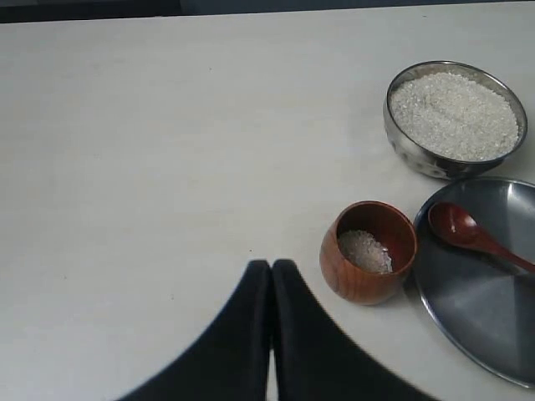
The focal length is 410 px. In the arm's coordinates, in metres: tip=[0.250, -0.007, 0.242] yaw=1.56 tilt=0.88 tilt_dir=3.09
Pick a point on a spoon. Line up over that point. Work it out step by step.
Spoon: at (452, 225)
Going straight down, the gripper lands at: (248, 376)
Error right in the picture ≈ 0.199 m
Error up in the picture ≈ 0.138 m
Picture right, in the arm's axes = (cos(yaw), sin(yaw)) = (cos(1.56), sin(1.56)) = (0.011, 1.000)
Picture up, in the arm's axes = (-sin(yaw), cos(yaw)) = (-1.000, 0.011)
Move = error right × picture right + error up × picture up = 0.199 × (0.011, 1.000) + 0.138 × (-1.000, 0.011) = (-0.136, 0.201) m
Target = tip + move = (0.250, -0.007) + (-0.136, 0.201) = (0.114, 0.194) m
Distance to move = √((-0.136)² + 0.201²) = 0.243 m
Lined up already (within 0.02 m)? 0.243 ≥ 0.02, so no
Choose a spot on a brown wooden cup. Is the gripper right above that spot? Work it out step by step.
Brown wooden cup: at (355, 284)
Going straight down, the gripper lands at: (248, 376)
Error right in the picture ≈ 0.081 m
Error up in the picture ≈ 0.061 m
Picture right, in the arm's axes = (cos(yaw), sin(yaw)) = (cos(1.56), sin(1.56)) = (0.011, 1.000)
Picture up, in the arm's axes = (-sin(yaw), cos(yaw)) = (-1.000, 0.011)
Move = error right × picture right + error up × picture up = 0.081 × (0.011, 1.000) + 0.061 × (-1.000, 0.011) = (-0.060, 0.082) m
Target = tip + move = (0.250, -0.007) + (-0.060, 0.082) = (0.190, 0.075) m
Distance to move = √((-0.060)² + 0.082²) = 0.102 m
Lined up (within 0.02 m)? 0.102 ≥ 0.02, so no
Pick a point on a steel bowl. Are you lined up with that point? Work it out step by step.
Steel bowl: at (420, 159)
Going straight down, the gripper lands at: (248, 376)
Error right in the picture ≈ 0.162 m
Error up in the picture ≈ 0.191 m
Picture right, in the arm's axes = (cos(yaw), sin(yaw)) = (cos(1.56), sin(1.56)) = (0.011, 1.000)
Picture up, in the arm's axes = (-sin(yaw), cos(yaw)) = (-1.000, 0.011)
Move = error right × picture right + error up × picture up = 0.162 × (0.011, 1.000) + 0.191 × (-1.000, 0.011) = (-0.189, 0.164) m
Target = tip + move = (0.250, -0.007) + (-0.189, 0.164) = (0.061, 0.157) m
Distance to move = √((-0.189)² + 0.164²) = 0.250 m
Lined up (within 0.02 m)? 0.250 ≥ 0.02, so no
